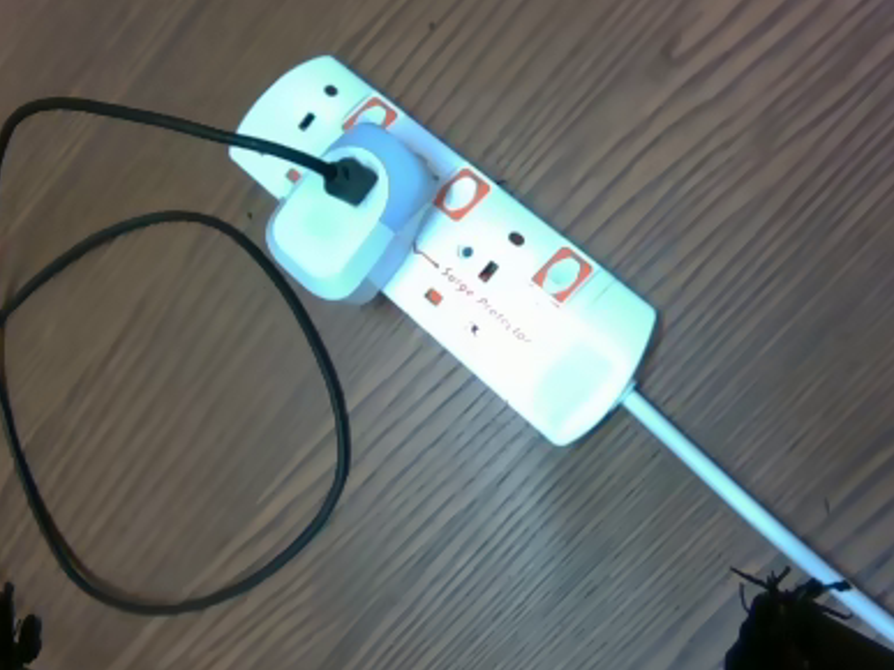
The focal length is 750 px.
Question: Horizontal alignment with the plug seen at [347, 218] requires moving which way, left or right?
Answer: left

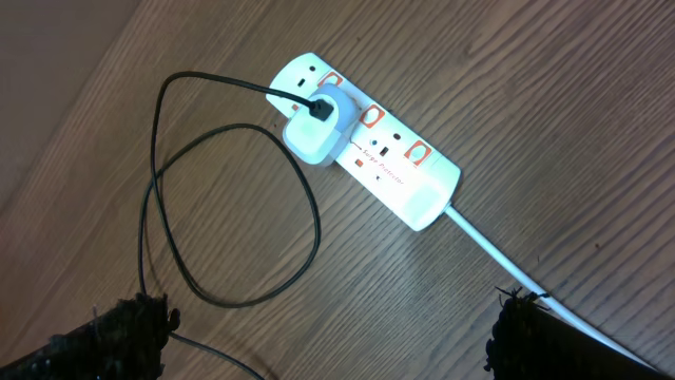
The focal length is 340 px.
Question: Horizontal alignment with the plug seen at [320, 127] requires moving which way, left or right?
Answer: left

